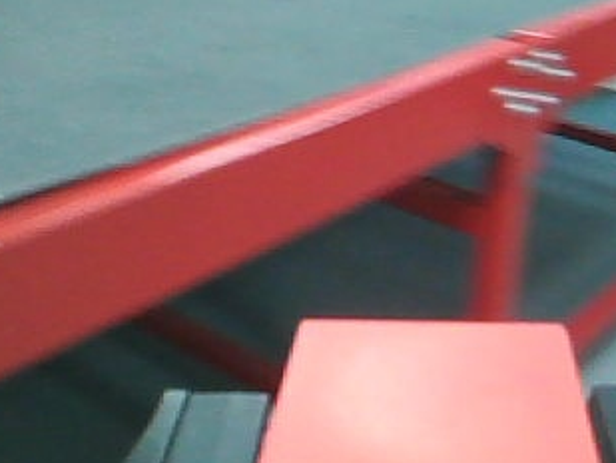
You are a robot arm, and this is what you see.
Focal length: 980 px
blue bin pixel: blue bin not found
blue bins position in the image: can't see any blue bins
the red rail at (182,222) depth from viewpoint: 74.7 centimeters
closest to lens, point (224,210) or point (224,82): point (224,210)
